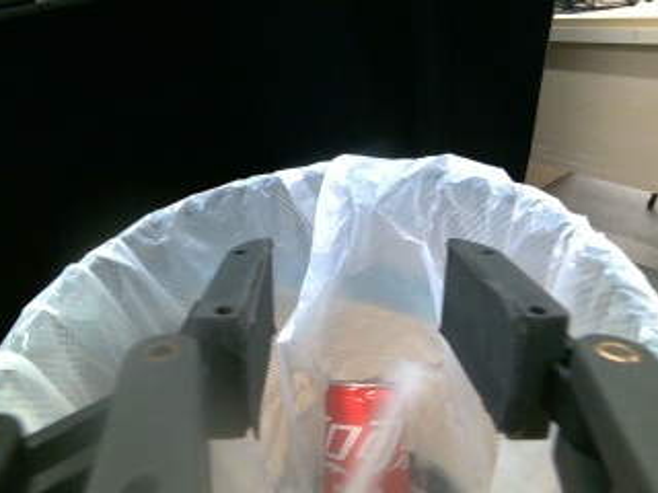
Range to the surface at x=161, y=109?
102.5 cm
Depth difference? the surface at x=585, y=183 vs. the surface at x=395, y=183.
181.6 cm
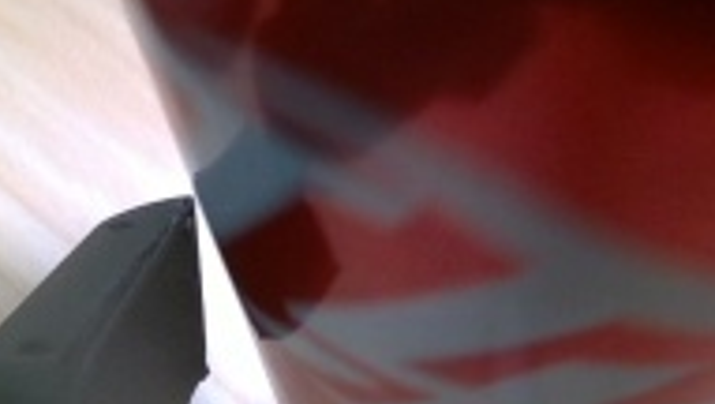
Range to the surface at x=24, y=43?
21.2 cm
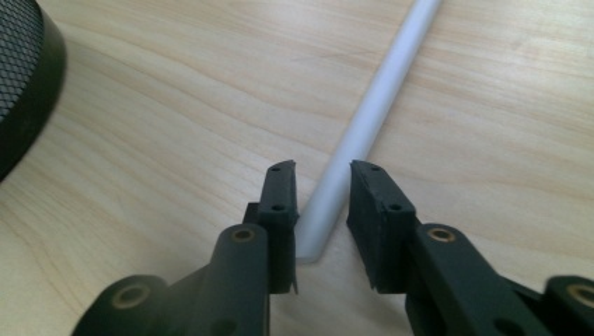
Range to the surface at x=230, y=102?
14.6 cm
